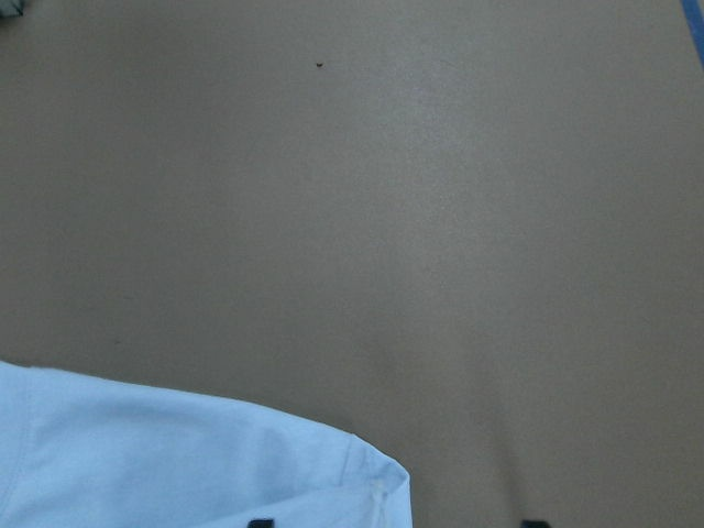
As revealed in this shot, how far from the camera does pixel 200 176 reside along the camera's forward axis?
0.261m

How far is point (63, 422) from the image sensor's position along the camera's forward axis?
22.8 cm

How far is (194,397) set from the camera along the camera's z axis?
0.760ft

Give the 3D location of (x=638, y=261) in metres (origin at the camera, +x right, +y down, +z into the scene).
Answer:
(0.141, -0.001, 0.252)

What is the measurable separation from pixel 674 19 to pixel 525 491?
0.895 ft

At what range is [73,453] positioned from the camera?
0.224 m

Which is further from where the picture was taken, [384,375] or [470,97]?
[470,97]

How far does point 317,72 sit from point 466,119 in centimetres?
8.5

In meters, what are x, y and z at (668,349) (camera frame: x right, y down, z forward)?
(0.149, 0.041, 0.241)

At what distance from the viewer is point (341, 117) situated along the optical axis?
27.1 centimetres

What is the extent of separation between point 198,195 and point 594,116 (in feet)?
0.700

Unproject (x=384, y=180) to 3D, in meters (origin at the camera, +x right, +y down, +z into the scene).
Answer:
(0.016, -0.042, 0.261)

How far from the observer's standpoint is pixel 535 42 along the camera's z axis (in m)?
0.285

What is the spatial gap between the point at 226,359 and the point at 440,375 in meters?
0.100

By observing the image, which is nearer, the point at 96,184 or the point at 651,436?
the point at 651,436

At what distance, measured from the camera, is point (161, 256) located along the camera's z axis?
24.9 cm

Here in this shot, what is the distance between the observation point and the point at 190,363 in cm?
23.6

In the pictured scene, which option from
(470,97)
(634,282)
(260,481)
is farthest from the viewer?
(470,97)

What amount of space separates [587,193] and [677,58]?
10.2cm

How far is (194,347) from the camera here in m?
0.238

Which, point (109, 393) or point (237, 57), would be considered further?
point (237, 57)

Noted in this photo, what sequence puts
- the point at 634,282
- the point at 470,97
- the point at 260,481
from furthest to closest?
the point at 470,97, the point at 634,282, the point at 260,481

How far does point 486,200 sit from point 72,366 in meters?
0.215
